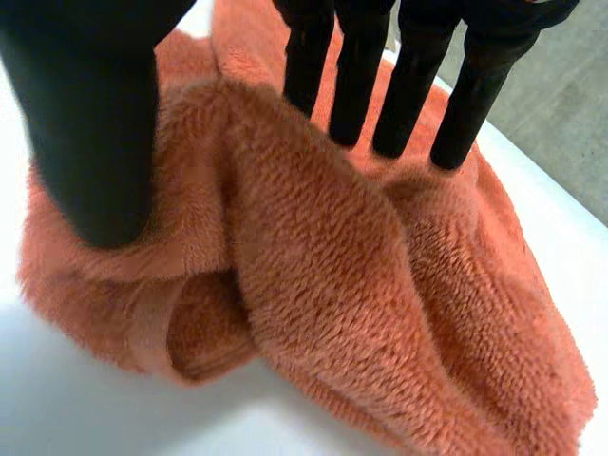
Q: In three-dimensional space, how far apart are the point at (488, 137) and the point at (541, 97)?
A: around 16.0 centimetres
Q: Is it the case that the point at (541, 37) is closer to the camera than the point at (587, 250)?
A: no
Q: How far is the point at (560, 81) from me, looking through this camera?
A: around 61.1 centimetres
